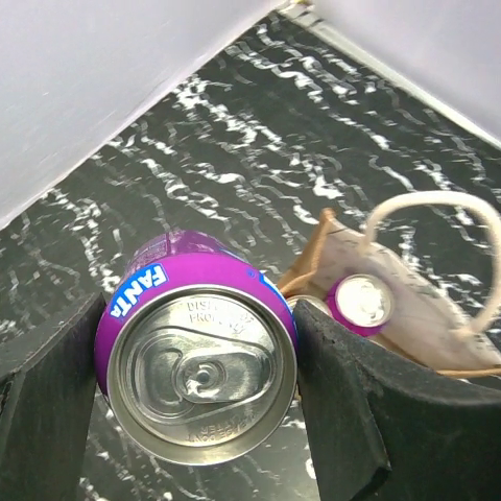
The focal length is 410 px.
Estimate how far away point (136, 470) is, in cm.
45.1
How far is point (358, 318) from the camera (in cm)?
39.8
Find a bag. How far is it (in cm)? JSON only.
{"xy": [430, 331], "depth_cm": 41.0}
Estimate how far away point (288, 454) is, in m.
0.455
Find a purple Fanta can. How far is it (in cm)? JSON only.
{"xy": [195, 343], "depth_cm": 11.4}
